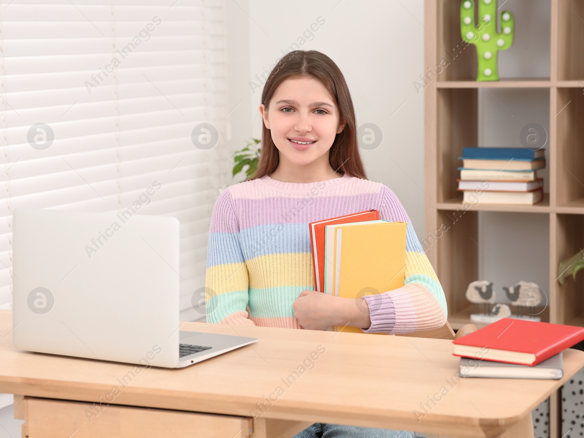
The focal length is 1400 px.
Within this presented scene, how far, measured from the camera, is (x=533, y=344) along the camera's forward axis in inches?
82.2

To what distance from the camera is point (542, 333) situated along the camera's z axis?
2210mm

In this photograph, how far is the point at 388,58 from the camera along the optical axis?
5779 millimetres

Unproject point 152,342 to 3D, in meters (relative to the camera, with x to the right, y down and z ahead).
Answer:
(-0.22, 0.19, 2.18)

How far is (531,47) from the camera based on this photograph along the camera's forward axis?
5.34m

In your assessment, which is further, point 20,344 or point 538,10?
point 538,10

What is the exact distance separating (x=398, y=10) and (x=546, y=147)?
855 millimetres

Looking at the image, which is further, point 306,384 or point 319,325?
point 319,325

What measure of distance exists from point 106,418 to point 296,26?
164 inches

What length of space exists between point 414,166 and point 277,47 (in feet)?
3.03

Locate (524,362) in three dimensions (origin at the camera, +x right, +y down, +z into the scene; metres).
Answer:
(0.34, 0.21, 2.02)

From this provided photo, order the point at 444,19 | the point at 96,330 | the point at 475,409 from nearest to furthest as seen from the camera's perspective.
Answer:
the point at 475,409
the point at 96,330
the point at 444,19

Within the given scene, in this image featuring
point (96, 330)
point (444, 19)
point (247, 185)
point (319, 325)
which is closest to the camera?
point (96, 330)

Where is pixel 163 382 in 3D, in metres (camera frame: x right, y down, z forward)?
(-0.19, 0.24, 2.09)

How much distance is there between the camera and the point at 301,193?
341cm

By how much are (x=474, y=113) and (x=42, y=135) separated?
5.95ft

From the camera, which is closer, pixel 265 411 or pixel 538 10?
pixel 265 411

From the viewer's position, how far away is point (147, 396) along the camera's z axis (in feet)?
6.70

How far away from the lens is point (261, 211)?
134 inches

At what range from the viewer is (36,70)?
4.48 metres

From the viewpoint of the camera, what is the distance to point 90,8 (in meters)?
4.86

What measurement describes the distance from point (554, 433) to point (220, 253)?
193 cm

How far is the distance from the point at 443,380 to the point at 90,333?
23.8 inches
